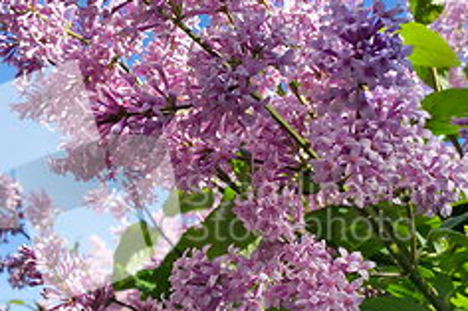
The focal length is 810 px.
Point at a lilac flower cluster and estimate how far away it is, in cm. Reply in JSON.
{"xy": [268, 284], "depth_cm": 44.9}
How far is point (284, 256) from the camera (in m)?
0.450
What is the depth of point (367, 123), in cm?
39.6
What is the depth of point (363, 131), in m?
0.399
